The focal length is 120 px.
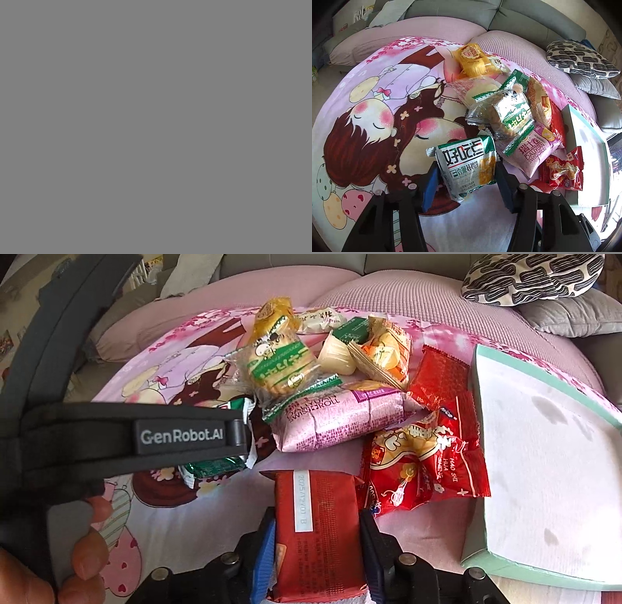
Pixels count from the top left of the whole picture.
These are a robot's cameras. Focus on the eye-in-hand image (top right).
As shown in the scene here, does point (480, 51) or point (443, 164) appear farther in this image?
point (480, 51)

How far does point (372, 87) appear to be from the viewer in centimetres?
14.5

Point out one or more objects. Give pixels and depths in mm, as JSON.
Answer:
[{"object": "yellow cake packet", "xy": [472, 58], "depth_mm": 171}, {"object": "bright red packet", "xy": [563, 171], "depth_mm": 112}, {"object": "pink Swiss roll packet", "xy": [535, 153], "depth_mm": 118}, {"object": "green-banded cracker packet", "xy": [511, 114], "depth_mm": 119}]

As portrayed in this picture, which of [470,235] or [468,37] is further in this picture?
[468,37]

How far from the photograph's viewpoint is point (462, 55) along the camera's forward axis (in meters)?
0.178

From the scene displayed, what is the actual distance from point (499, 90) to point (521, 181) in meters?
0.117

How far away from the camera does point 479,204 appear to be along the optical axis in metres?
0.118

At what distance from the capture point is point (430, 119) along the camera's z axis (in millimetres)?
155

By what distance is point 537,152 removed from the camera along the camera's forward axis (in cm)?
11.8

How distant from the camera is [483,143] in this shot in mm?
114

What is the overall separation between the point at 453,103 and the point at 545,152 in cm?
14.5

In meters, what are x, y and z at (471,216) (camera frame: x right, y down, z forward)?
(0.006, 0.093, 0.109)

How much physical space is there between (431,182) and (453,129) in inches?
3.30

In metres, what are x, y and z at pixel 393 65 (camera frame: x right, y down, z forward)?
(-0.144, -0.135, 0.177)

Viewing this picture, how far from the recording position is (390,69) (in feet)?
0.562

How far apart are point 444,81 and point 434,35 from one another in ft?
1.155

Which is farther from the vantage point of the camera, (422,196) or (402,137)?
(402,137)

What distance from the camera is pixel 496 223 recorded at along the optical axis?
109mm
